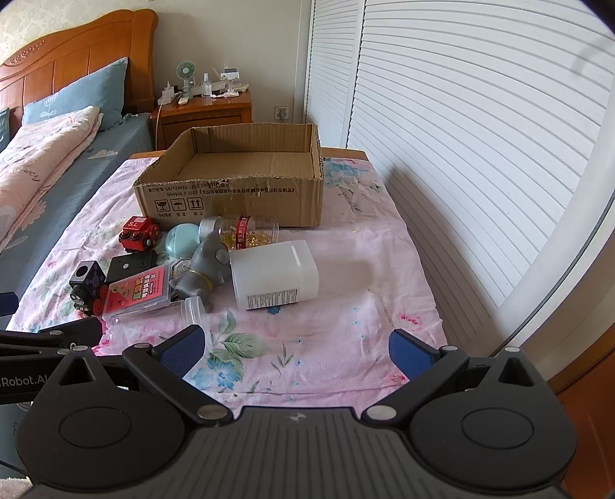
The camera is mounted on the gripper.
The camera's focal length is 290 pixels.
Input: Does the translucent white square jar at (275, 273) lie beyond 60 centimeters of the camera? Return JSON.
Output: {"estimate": false}
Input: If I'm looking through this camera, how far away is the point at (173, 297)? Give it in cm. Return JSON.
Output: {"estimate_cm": 27.7}
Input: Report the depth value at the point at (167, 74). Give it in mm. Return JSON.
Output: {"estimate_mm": 1196}
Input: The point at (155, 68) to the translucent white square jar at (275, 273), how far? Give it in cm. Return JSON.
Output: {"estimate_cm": 157.1}
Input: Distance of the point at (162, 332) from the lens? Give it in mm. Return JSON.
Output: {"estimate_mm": 262}
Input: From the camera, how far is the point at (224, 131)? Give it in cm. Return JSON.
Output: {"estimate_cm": 50.6}
